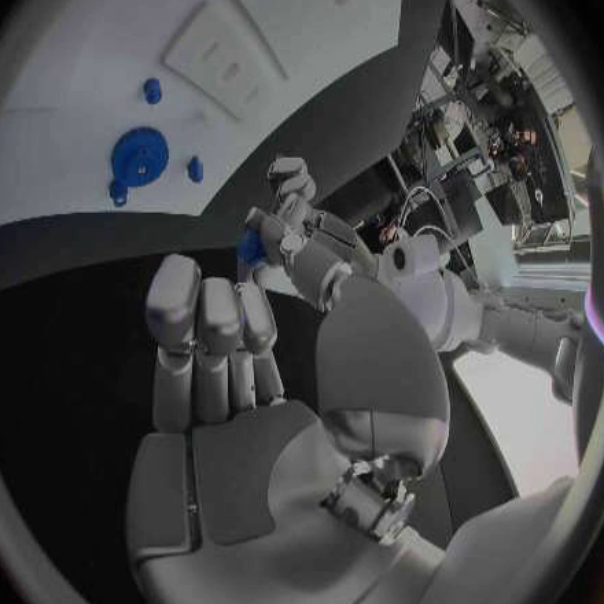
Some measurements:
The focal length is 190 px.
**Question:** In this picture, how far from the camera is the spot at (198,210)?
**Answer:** 10.8 in

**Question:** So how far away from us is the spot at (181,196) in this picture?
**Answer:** 8.6 in

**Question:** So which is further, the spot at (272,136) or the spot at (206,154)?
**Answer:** The spot at (272,136)

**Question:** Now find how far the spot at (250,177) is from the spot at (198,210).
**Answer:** 4.1 in

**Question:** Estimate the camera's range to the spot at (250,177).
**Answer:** 11.5 in

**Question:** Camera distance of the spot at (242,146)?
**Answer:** 8.3 in

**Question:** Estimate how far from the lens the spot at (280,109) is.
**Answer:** 7.4 in

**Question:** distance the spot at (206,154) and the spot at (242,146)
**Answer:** 2.1 in

